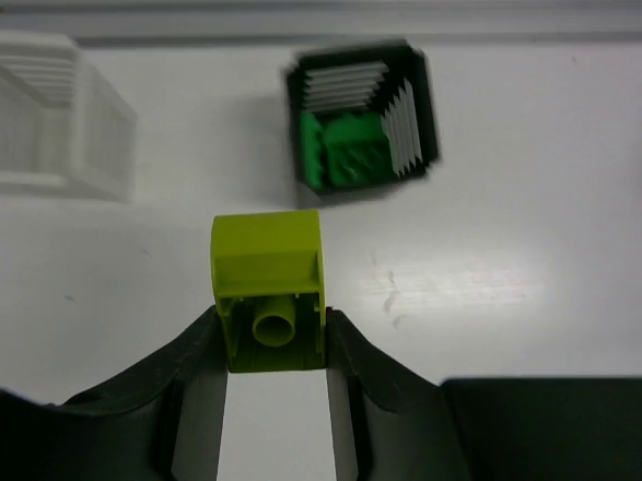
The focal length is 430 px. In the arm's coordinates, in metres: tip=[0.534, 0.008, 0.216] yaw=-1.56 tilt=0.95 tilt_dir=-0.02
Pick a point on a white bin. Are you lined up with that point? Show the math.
White bin: at (34, 119)
Spot straight below the gripper: (277, 316)
Gap right in the picture ≈ -0.190 m
Gap up in the picture ≈ 0.146 m
Picture right, in the arm's axes = (cos(yaw), sin(yaw)) = (cos(-1.56), sin(-1.56)) = (0.011, -1.000)
Picture up, in the arm's axes = (-sin(yaw), cos(yaw)) = (1.000, 0.011)
Move = gap right * picture right + gap up * picture up = -0.190 * (0.011, -1.000) + 0.146 * (1.000, 0.011) = (0.144, 0.192) m
Target = tip + move = (0.534, 0.008) + (0.144, 0.192) = (0.678, 0.200) m
Length of the move = sqrt(0.144^2 + 0.192^2) = 0.240 m
Lined up (within 0.02 m)? 0.240 >= 0.02, so no
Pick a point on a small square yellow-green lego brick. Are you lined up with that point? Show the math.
Small square yellow-green lego brick: at (265, 254)
Spot straight below the gripper: (277, 316)
Gap right in the picture ≈ -0.003 m
Gap up in the picture ≈ 0.019 m
Picture right, in the arm's axes = (cos(yaw), sin(yaw)) = (cos(-1.56), sin(-1.56)) = (0.011, -1.000)
Picture up, in the arm's axes = (-sin(yaw), cos(yaw)) = (1.000, 0.011)
Move = gap right * picture right + gap up * picture up = -0.003 * (0.011, -1.000) + 0.019 * (1.000, 0.011) = (0.019, 0.003) m
Target = tip + move = (0.534, 0.008) + (0.019, 0.003) = (0.553, 0.011) m
Length of the move = sqrt(0.019^2 + 0.003^2) = 0.019 m
Lined up (within 0.02 m)? 0.019 < 0.02, so yes
